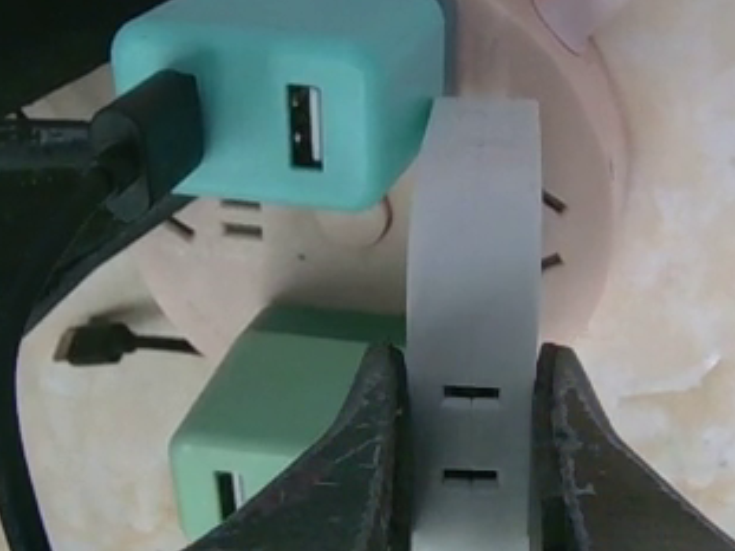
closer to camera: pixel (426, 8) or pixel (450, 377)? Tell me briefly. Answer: Comparing pixel (426, 8) and pixel (450, 377), the smaller distance from the camera belongs to pixel (450, 377).
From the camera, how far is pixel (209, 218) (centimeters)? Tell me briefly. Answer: Along the camera's viewing axis, pixel (209, 218) is 20.8 cm out.
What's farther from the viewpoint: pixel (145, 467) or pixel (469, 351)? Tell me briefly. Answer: Of pixel (145, 467) and pixel (469, 351), the one farther from the camera is pixel (145, 467).
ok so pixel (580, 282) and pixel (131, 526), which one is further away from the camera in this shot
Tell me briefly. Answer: Out of pixel (580, 282) and pixel (131, 526), the one further from the camera is pixel (131, 526).
